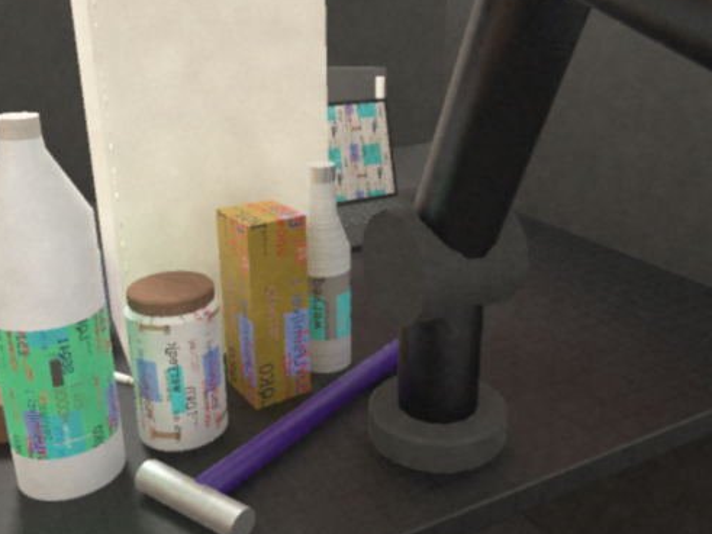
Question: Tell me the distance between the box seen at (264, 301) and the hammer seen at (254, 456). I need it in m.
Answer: 0.150 m

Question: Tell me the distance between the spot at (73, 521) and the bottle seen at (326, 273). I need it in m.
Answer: 0.328 m

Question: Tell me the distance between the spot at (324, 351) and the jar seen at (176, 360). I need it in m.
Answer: 0.204 m

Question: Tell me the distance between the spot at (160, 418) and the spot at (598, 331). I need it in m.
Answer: 0.543 m

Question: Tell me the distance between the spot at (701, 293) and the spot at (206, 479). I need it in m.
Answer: 0.755 m

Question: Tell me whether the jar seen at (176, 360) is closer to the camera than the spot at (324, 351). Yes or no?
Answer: yes

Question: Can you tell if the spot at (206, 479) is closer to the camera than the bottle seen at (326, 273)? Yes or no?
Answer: yes

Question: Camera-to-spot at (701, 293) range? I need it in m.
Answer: 1.005 m

